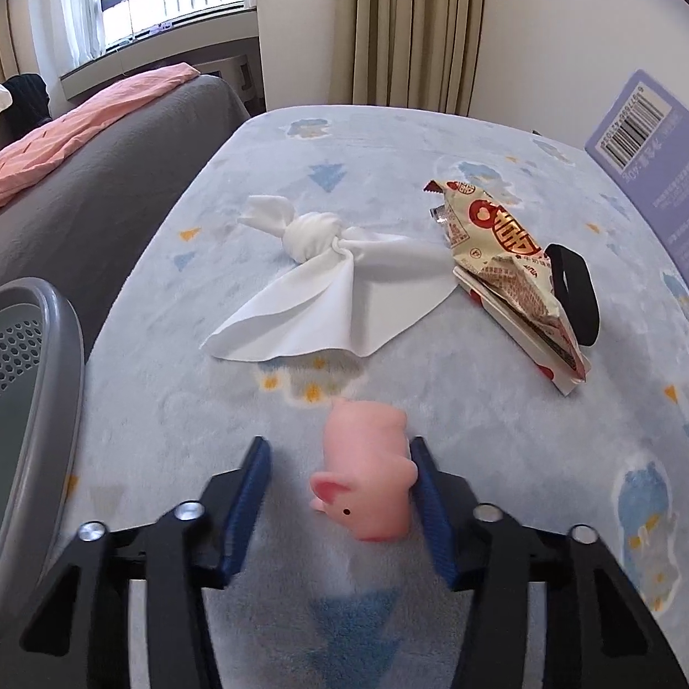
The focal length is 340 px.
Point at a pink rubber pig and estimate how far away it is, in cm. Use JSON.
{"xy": [362, 489], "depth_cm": 9.1}
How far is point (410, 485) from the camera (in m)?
0.095
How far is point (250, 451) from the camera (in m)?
0.109
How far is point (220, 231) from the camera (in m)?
0.205
